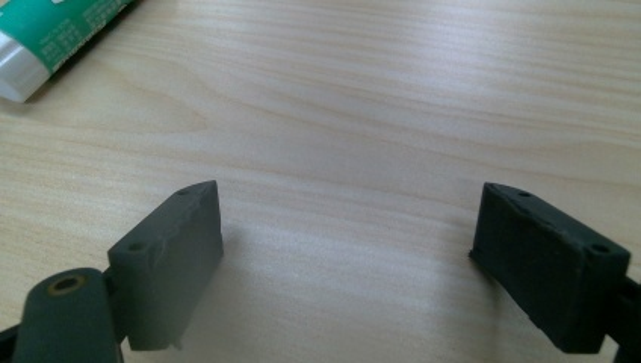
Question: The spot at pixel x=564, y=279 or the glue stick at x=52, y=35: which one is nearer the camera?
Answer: spot at pixel x=564, y=279

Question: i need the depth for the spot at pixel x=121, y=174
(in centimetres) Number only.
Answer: 11.6

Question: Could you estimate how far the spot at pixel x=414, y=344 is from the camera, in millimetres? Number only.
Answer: 91

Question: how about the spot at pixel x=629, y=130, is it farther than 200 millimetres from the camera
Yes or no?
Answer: no

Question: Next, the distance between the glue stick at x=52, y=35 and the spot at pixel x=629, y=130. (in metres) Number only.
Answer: 0.229

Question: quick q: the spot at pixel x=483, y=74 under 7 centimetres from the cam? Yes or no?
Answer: no

